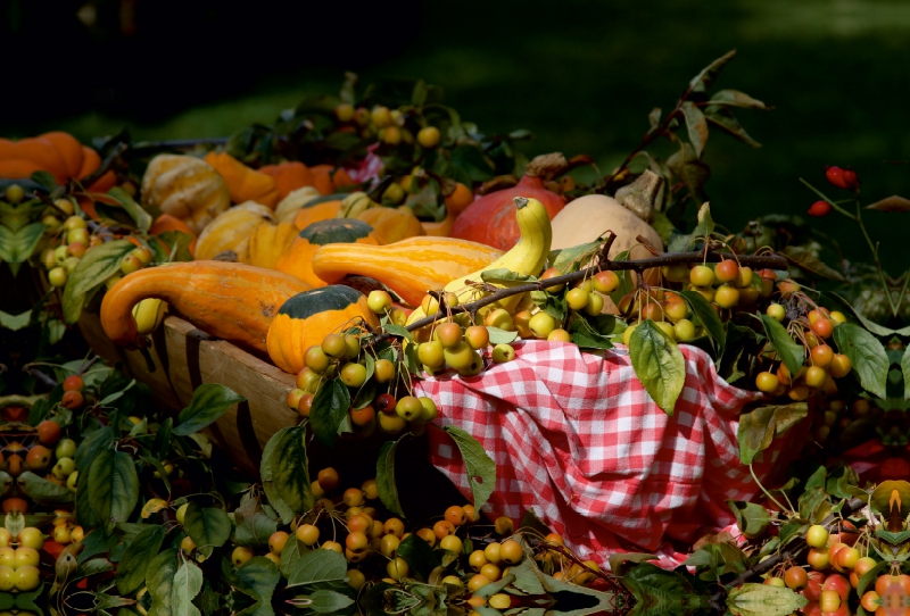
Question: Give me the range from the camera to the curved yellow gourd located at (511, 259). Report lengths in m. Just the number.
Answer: 1.40

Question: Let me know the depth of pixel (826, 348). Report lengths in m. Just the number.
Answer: 1.31

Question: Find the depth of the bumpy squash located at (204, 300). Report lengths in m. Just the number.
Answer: 1.46

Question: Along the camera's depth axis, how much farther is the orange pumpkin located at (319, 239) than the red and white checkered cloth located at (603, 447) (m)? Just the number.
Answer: 0.27

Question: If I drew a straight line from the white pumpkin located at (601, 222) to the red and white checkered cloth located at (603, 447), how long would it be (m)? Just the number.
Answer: 0.30

